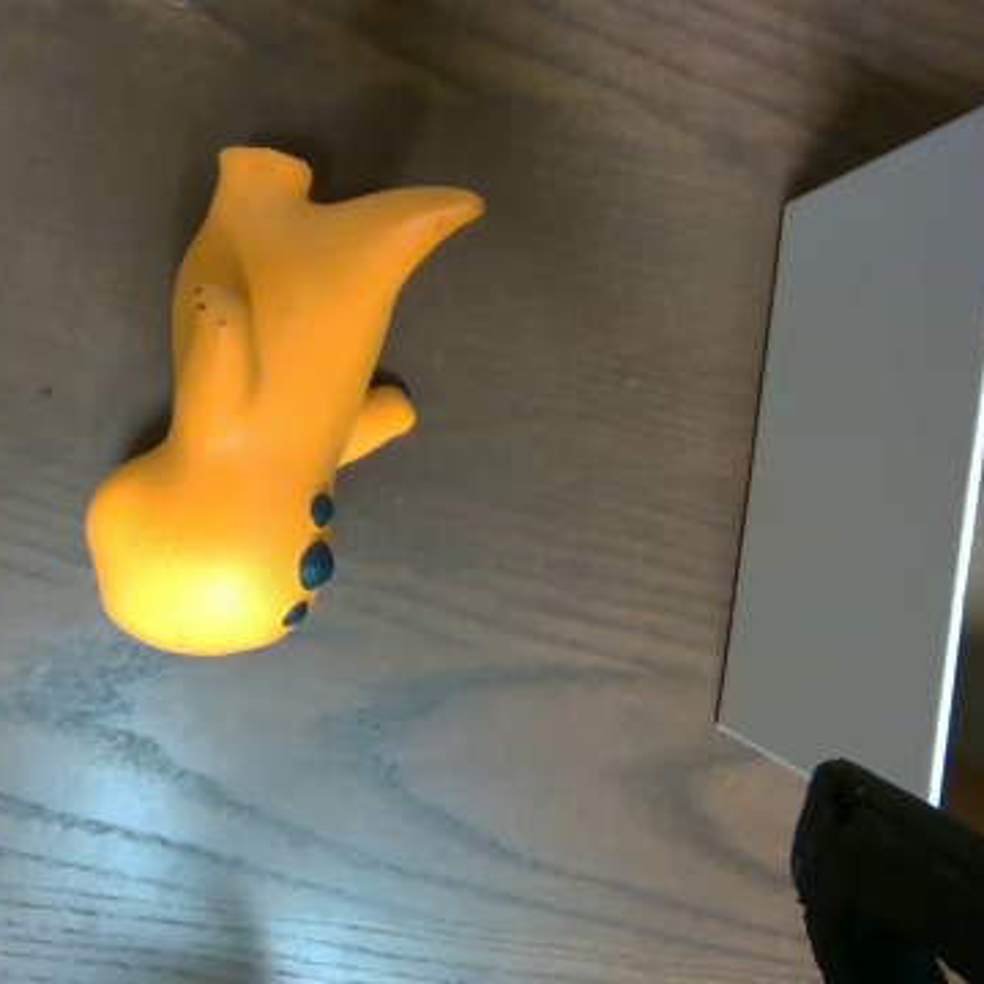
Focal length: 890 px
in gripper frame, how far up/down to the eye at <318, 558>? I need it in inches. 1.9 down
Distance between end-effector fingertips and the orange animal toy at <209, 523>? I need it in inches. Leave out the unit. 5.5
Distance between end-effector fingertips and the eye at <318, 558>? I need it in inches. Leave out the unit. 5.6
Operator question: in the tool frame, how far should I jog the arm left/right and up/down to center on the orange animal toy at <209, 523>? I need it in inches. 1.5 to the left, 1.4 down
